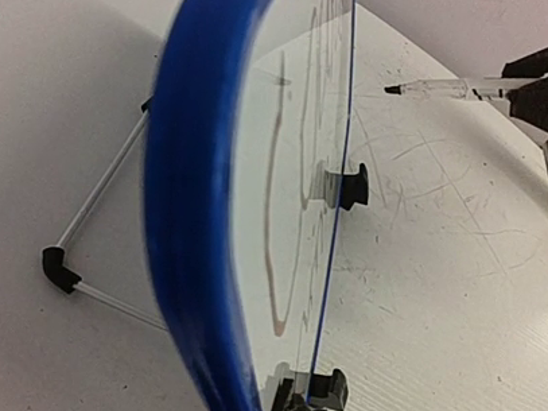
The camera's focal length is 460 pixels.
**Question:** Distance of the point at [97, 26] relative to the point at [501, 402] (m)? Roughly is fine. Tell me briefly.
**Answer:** 0.44 m or so.

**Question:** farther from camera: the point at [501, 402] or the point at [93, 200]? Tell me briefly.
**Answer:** It's the point at [501, 402].

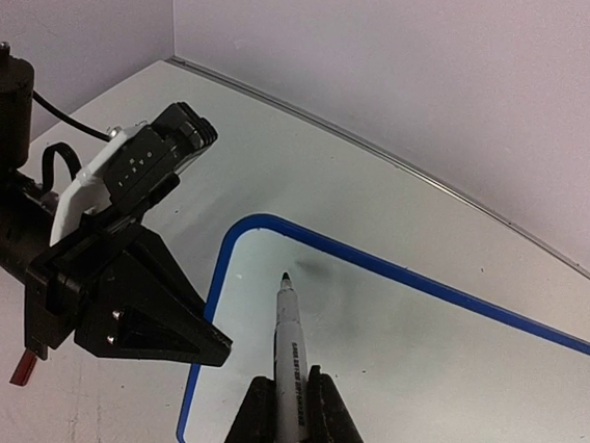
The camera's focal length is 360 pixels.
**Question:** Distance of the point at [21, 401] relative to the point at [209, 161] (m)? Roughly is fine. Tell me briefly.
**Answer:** 0.37 m or so.

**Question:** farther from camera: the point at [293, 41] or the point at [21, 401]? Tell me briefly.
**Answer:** It's the point at [293, 41].

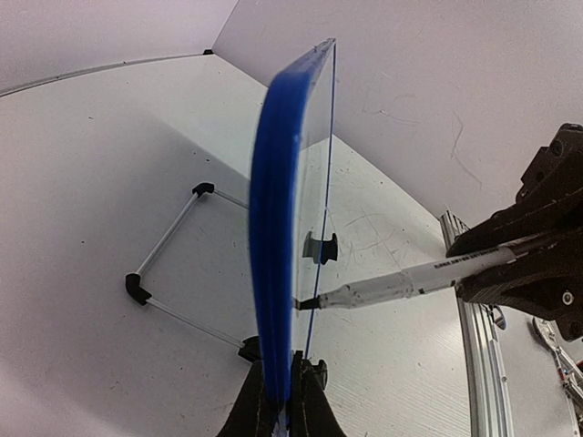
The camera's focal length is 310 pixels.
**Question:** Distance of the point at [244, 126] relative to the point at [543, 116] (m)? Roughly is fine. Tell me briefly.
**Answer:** 0.70 m or so.

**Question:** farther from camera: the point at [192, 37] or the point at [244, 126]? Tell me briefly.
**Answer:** It's the point at [192, 37].

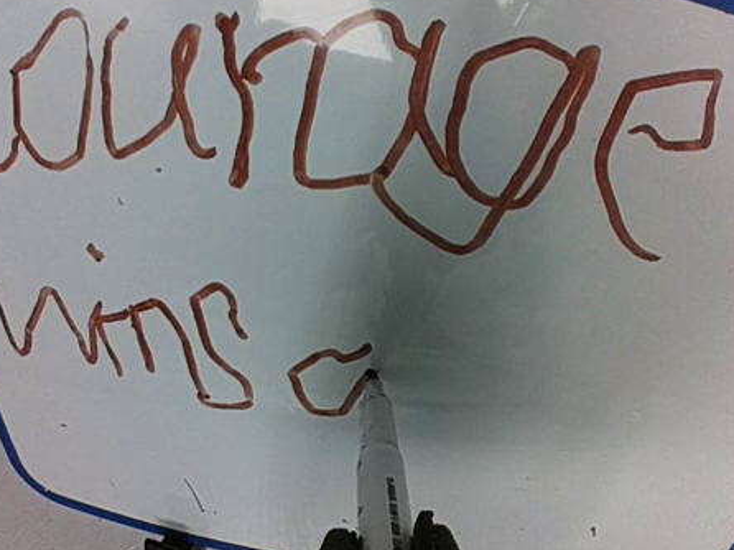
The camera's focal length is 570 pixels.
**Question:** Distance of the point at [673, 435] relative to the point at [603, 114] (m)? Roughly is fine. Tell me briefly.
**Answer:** 0.10 m or so.

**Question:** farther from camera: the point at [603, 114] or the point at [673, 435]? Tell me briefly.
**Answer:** It's the point at [673, 435].

